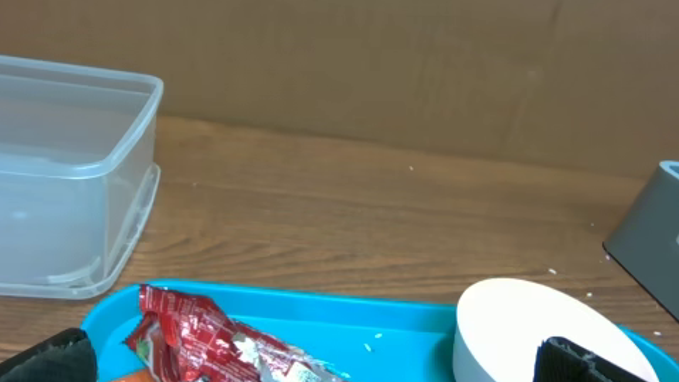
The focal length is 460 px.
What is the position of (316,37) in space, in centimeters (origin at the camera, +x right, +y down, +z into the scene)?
(-2.9, -18.5, 55.7)

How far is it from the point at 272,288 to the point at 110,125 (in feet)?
0.699

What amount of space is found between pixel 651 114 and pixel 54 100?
2.424ft

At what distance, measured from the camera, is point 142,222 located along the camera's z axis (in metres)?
0.380

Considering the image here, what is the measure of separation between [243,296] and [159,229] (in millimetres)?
117

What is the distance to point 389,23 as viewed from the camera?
1.832 ft

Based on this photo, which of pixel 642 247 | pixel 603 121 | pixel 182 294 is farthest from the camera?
pixel 603 121

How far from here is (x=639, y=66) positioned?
2.048 feet

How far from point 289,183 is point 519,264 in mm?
242

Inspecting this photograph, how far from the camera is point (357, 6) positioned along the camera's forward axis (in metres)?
0.545

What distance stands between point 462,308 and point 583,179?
46.4 centimetres

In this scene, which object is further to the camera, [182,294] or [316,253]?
[316,253]

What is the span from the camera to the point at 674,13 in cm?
59.4

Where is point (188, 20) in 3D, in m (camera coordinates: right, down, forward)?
(-0.177, -0.199, 0.530)

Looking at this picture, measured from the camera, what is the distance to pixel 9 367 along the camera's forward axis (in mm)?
70

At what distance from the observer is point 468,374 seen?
276 mm

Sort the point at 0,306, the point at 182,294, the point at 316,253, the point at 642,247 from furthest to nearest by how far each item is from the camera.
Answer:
the point at 642,247 > the point at 316,253 > the point at 0,306 > the point at 182,294

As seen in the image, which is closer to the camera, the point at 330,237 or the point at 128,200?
the point at 128,200

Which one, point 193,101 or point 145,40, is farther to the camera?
point 193,101

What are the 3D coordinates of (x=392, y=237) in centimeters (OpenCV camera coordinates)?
(5.0, 4.5, 44.4)

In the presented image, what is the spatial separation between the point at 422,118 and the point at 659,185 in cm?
27.8

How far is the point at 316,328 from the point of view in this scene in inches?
12.61

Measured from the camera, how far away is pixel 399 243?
17.20 inches
